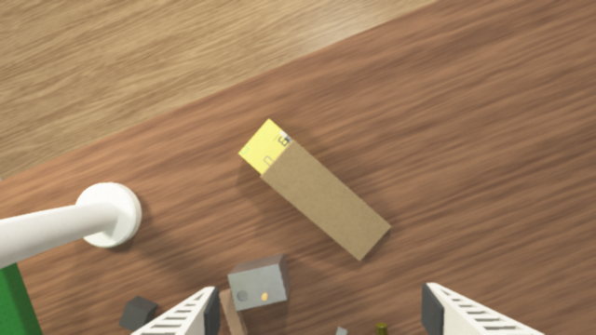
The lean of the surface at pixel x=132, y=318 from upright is 90°.
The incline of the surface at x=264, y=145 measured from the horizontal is 0°.
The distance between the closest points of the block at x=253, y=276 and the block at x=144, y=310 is 127 mm.
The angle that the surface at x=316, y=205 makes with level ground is 14°.
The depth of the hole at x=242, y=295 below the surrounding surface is 6 mm.
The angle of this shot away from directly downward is 4°.
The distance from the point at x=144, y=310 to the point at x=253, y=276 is 169 mm.
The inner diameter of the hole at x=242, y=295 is 14 mm.
